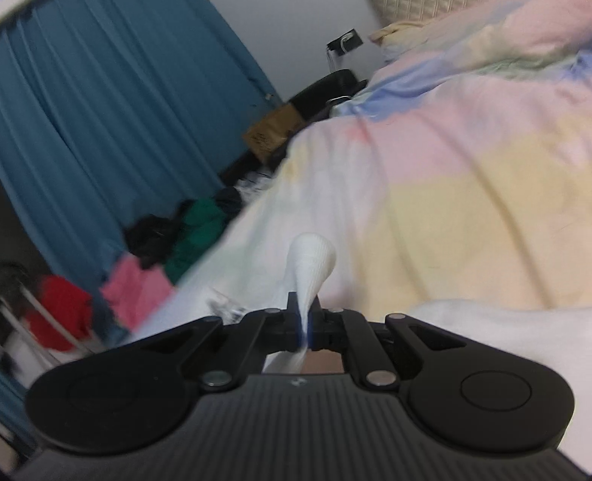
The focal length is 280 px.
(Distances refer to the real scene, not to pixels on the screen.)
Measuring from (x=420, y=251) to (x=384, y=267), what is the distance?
0.031m

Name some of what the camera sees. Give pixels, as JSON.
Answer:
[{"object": "white garment", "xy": [312, 260]}]

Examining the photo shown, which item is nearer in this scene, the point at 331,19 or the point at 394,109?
the point at 394,109

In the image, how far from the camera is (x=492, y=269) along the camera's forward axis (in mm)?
150

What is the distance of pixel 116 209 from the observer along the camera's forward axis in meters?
1.223

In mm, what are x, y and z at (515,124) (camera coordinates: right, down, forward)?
(245, -129, 224)

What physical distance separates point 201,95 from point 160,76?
26.4 centimetres

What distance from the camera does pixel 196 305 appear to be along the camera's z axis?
1.073 ft

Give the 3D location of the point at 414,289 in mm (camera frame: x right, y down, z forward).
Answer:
(82, 34, 180)

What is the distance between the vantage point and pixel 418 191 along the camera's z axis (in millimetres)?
250

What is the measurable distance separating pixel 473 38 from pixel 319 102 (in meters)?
0.957

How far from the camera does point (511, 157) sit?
0.661 ft

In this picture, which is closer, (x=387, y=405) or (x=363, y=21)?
(x=387, y=405)

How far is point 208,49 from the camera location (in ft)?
4.212

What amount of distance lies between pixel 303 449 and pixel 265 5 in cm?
166.1

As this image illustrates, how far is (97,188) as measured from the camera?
1.157m

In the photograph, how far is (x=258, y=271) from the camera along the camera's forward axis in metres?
0.313

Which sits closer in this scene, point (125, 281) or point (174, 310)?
point (174, 310)
